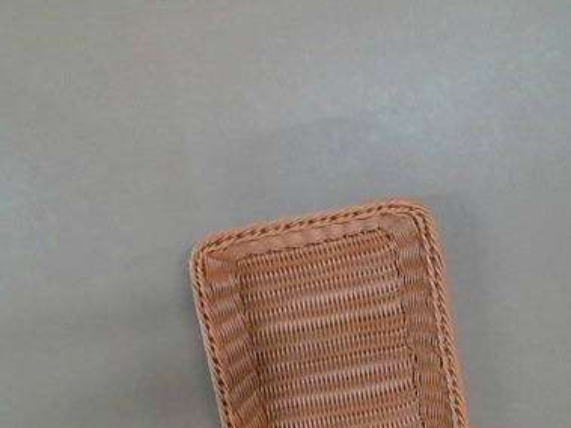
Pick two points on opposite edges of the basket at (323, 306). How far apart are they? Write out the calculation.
Physical span ≈ 24.1 cm
Edge pixels: (217, 400), (455, 354)
Span in the image = sqrt((455 - 217)^2 + (400 - 354)^2) = 242 px
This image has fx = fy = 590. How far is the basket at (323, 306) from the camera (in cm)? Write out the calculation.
Distance from the camera = focal length * physical span / span in the image = 590 * 24.1 / 242 = 58.8 cm
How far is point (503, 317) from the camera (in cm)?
62.5
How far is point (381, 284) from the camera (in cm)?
61.9
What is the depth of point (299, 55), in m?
0.598
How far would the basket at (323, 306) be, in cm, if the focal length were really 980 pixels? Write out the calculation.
Distance from the camera = focal length * physical span / span in the image = 980 * 24.1 / 242 = 97.6 cm
